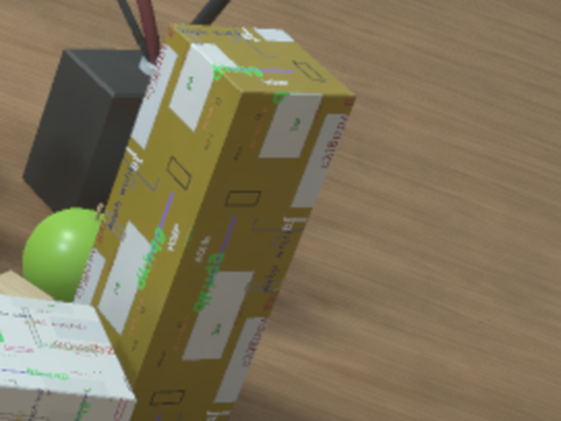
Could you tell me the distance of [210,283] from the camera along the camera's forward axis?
1.127 m

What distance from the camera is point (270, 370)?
50.06 inches

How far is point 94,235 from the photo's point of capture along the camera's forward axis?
3.974ft

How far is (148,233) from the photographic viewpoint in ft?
3.702

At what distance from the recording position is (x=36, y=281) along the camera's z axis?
3.982 feet
